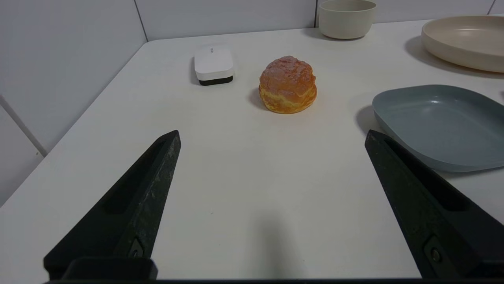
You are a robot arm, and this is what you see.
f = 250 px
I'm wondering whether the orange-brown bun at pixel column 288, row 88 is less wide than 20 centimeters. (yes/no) Yes
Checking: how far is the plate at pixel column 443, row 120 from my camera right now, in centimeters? Roughly 29.0 centimeters from the viewpoint.
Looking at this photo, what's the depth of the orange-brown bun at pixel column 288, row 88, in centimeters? It's about 30.6 centimeters away.
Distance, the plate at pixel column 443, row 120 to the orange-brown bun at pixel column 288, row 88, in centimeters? 18.3 centimeters
